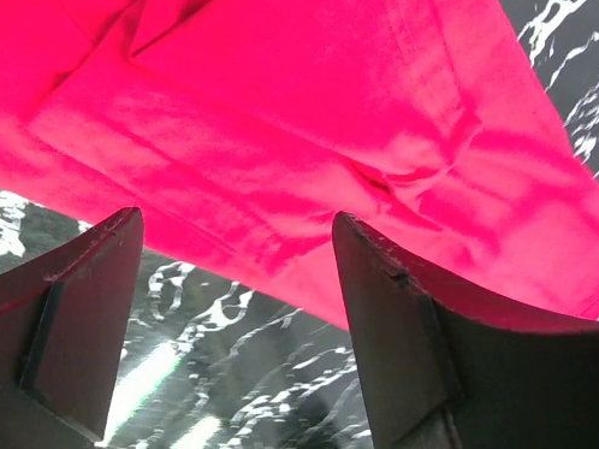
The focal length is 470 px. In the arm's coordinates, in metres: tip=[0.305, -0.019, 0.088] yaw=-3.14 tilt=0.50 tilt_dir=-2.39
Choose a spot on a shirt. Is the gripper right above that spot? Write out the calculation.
Shirt: pixel (255, 75)
Going straight down, the gripper lands at: (180, 133)
Error right in the image ≈ 0.030 m
Error up in the image ≈ 0.027 m
Image right, in the arm's axes = (cos(yaw), sin(yaw)) = (cos(-3.14), sin(-3.14)) = (-1.000, -0.002)
Image up, in the arm's axes = (-sin(yaw), cos(yaw)) = (0.002, -1.000)
Move = error right * image right + error up * image up = 0.030 * (-1.000, -0.002) + 0.027 * (0.002, -1.000) = (-0.030, -0.027) m
New position = tip + move = (0.305, -0.019) + (-0.030, -0.027) = (0.275, -0.046) m
Length of the move = sqrt((-0.030)^2 + (-0.027)^2) = 0.040 m
Lined up (within 0.02 m)? 0.040 >= 0.02, so no
